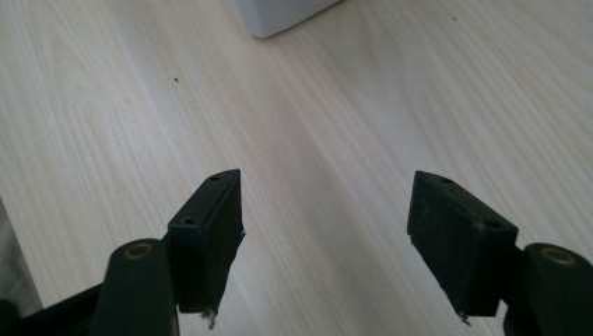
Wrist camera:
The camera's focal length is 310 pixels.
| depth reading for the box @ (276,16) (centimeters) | 17.8 |
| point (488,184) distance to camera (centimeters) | 18.6 |
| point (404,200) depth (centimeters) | 18.5 |
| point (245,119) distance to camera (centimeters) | 19.3 |
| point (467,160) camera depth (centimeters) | 18.8 |
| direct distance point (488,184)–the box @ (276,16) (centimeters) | 16.4 |
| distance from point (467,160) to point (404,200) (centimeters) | 4.8 |
